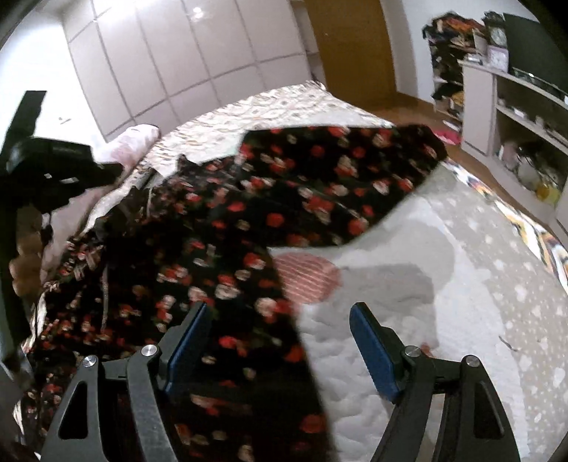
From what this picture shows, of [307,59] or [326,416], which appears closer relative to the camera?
[326,416]

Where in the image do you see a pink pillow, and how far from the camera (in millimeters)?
[135,136], 900 millimeters

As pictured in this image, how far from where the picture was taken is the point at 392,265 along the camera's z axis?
7.24 inches

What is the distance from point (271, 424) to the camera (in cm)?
10.9

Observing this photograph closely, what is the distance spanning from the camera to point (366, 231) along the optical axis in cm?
22.0

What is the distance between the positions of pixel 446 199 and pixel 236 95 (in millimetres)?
2059

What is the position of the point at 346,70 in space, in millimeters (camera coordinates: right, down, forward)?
(750, -1950, 2174)

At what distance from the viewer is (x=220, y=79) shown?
164.5 centimetres

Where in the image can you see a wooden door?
(350,36)

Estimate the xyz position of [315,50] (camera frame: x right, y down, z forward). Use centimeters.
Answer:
(36.5, -205.6, 196.7)

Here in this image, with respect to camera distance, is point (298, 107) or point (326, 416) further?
point (298, 107)

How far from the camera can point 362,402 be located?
0.368ft

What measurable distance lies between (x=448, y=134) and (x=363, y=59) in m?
1.50

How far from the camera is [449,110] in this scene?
4.784ft

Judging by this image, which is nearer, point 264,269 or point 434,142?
point 264,269

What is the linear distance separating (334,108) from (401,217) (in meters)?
0.54

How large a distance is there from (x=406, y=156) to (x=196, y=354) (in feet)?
0.95

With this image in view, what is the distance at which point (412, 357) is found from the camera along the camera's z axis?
0.207ft

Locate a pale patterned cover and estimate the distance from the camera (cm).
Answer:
(469,284), 14.5 cm

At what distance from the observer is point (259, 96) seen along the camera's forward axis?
42.33 inches
